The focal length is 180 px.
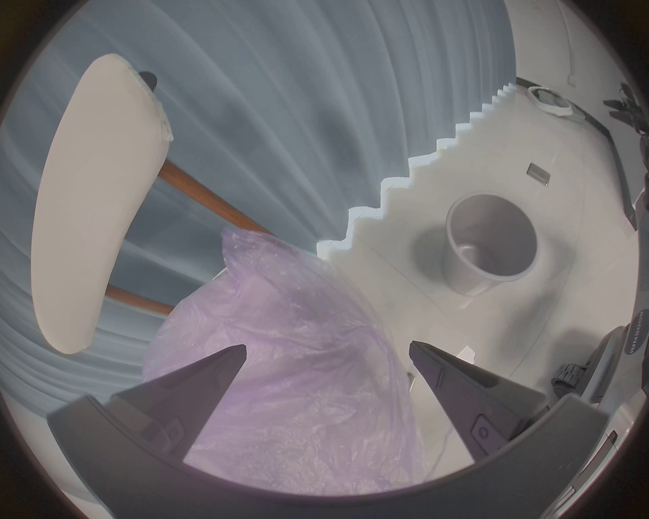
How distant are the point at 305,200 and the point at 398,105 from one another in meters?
0.417

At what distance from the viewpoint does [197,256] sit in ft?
1.328

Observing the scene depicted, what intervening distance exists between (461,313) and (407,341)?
178mm

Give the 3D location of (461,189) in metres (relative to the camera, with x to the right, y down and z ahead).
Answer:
(0.539, -0.278, 0.551)

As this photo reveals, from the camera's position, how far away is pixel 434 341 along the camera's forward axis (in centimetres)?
42.5

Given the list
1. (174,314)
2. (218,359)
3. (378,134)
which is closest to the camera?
(218,359)

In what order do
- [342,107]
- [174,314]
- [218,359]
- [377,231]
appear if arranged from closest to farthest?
1. [218,359]
2. [174,314]
3. [342,107]
4. [377,231]

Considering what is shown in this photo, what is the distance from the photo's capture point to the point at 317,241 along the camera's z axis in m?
0.683

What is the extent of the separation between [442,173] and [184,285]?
105.0 centimetres

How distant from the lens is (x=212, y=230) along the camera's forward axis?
0.445 m

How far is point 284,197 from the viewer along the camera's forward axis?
47.9 centimetres

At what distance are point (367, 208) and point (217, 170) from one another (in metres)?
0.557

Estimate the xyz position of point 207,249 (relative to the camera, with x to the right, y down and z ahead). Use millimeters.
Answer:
(-324, -31, 430)

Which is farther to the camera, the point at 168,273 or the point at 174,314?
the point at 168,273

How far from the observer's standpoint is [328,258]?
2.279 ft

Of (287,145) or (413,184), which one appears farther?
(413,184)

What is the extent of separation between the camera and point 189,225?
386 mm

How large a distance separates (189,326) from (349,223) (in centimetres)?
63.8

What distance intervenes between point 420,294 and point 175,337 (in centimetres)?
58.5

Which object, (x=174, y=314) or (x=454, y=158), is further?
(x=454, y=158)

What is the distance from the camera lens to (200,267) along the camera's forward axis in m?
0.414

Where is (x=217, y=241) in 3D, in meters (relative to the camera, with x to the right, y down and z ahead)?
(-0.311, -0.054, 0.462)

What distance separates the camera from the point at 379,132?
0.495 m
